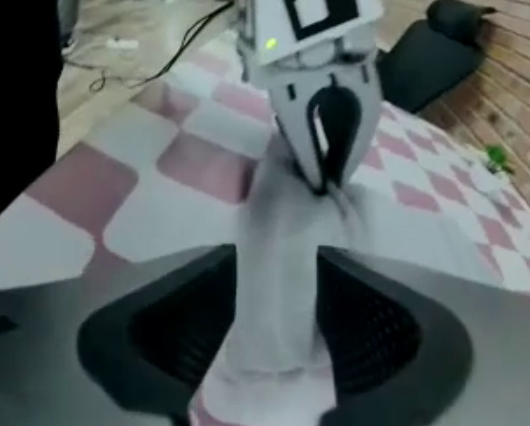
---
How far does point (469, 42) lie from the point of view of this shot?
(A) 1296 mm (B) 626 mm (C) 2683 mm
(B)
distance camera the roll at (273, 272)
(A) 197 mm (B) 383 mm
(A)
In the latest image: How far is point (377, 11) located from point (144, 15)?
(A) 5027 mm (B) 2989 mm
(B)
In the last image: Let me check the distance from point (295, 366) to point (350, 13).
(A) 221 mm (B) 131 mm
(A)
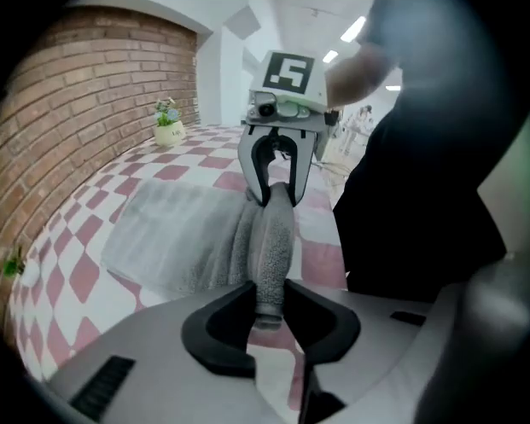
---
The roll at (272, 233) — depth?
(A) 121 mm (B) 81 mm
(A)
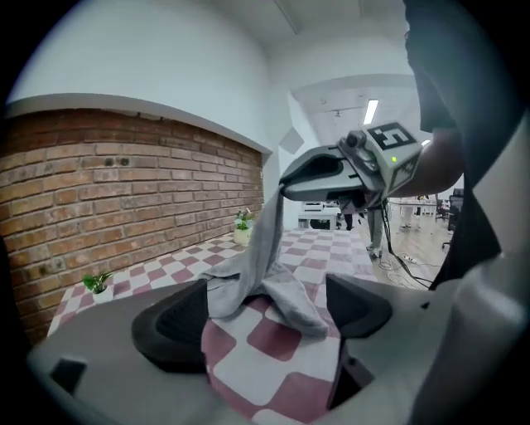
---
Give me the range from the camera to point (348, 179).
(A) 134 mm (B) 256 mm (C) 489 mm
(A)
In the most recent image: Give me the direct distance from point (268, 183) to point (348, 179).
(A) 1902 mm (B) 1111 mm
(B)
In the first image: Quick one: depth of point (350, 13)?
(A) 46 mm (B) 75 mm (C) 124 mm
(C)
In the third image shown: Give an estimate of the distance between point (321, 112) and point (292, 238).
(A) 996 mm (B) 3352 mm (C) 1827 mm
(B)
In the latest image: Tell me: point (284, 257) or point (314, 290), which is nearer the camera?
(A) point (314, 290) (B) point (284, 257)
(A)
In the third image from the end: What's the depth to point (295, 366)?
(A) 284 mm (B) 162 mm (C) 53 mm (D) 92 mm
(B)
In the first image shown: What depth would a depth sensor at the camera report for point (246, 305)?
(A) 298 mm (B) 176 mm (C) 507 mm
(B)
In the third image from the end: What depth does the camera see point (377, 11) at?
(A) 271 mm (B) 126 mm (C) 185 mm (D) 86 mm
(B)
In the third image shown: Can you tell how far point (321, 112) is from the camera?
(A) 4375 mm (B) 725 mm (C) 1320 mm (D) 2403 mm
(D)
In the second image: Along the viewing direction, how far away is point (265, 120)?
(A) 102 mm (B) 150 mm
(B)
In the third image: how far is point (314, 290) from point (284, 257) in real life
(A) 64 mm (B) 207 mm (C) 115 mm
(B)
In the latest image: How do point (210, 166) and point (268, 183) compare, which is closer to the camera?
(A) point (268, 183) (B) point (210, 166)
(B)
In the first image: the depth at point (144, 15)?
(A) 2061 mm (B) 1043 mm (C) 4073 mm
(A)
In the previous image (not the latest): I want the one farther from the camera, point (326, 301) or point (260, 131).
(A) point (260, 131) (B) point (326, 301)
(A)
